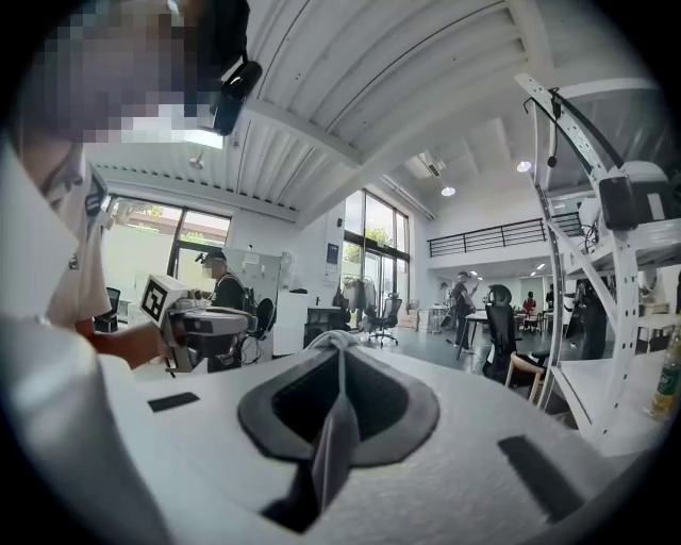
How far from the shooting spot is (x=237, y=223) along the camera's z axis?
2587 millimetres

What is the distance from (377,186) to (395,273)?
2.958 meters

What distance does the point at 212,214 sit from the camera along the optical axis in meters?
2.542

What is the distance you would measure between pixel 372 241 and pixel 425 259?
2879 mm

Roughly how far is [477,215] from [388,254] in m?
3.832

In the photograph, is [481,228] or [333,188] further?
[481,228]

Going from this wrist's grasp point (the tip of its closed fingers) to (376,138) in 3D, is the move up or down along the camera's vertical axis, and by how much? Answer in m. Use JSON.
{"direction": "up", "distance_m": 1.357}

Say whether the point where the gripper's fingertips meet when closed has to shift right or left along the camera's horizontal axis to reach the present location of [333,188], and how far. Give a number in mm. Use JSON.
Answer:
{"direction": "left", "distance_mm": 112}

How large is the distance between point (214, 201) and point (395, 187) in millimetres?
5179

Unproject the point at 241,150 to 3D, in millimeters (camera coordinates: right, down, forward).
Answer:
(-1251, -1407, 1523)

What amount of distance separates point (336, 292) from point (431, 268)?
4.732 metres

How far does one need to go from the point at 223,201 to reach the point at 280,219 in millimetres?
1126

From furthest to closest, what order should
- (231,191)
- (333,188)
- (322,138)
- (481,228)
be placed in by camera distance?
(481,228)
(231,191)
(333,188)
(322,138)

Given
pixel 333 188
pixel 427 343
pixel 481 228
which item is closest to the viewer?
pixel 333 188

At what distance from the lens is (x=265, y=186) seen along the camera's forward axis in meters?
2.312

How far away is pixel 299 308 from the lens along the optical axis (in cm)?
260.5

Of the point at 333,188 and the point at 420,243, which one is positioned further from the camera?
the point at 420,243

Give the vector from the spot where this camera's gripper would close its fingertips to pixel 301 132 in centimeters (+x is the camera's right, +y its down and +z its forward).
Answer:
(-36.7, -126.3, 108.7)

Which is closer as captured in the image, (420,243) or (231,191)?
(231,191)

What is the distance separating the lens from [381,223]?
526.9 centimetres

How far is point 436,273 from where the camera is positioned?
656.1 cm

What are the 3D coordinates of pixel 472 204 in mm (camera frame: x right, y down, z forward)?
(5014, -2295, 4918)

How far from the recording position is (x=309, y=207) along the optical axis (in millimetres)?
2705

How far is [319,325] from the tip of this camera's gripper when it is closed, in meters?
3.331

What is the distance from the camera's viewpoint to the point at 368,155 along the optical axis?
4.967ft

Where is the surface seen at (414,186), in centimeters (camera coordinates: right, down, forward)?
(290.3, -314.1, 575.8)

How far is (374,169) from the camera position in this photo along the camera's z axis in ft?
5.096
